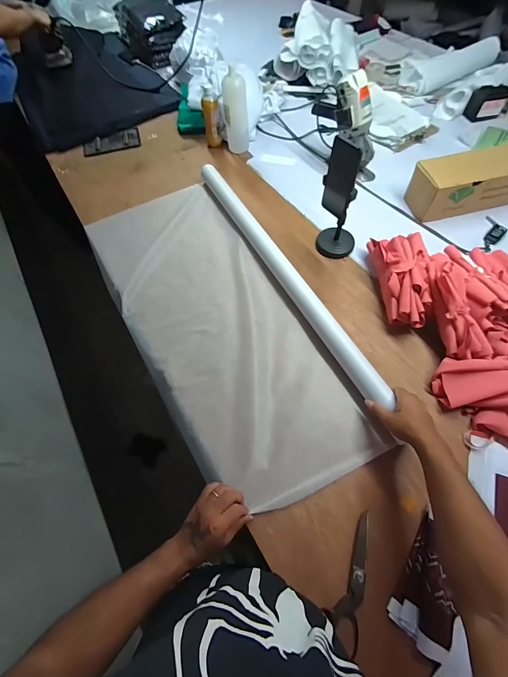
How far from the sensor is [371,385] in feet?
1.990

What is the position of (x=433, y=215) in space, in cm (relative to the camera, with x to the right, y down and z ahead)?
(53.7, -36.8, 86.8)

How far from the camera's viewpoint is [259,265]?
802 mm

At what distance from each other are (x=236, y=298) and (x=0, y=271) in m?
0.986

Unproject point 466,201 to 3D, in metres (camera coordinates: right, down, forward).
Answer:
(0.615, -0.398, 0.839)

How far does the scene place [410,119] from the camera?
109.0cm

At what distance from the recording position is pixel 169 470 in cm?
132.8

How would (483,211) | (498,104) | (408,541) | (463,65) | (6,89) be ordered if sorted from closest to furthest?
(408,541) → (483,211) → (498,104) → (463,65) → (6,89)

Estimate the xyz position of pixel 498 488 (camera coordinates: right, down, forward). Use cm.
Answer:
(46.7, 28.7, 55.3)

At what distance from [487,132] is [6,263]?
1916 mm

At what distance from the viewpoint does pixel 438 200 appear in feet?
2.708

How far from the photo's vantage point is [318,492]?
1.803ft

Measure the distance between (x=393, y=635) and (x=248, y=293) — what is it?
27.63 inches

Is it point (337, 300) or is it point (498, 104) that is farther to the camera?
point (498, 104)

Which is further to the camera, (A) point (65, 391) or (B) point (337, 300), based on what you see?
(A) point (65, 391)

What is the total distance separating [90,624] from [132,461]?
1021 millimetres

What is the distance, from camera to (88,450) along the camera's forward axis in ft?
4.146

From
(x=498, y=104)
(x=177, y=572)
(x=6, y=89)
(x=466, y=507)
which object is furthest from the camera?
(x=6, y=89)

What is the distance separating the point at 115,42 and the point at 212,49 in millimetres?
693

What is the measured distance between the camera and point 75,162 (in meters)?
1.068

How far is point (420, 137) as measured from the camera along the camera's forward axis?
1.071 meters

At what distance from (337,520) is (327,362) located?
314 millimetres
